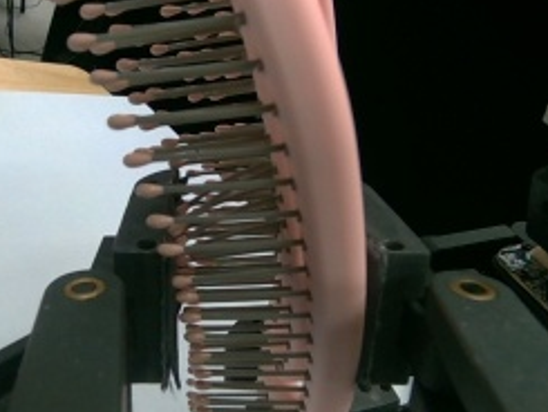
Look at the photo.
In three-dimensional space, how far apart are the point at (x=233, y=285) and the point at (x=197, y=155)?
2.3 centimeters
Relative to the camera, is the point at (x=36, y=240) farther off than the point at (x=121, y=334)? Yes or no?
yes
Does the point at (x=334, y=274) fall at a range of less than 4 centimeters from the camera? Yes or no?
no
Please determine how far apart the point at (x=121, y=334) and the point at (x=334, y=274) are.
3.2 centimeters
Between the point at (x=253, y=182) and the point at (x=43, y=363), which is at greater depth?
the point at (x=253, y=182)
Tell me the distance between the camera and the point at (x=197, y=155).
7.7 centimeters
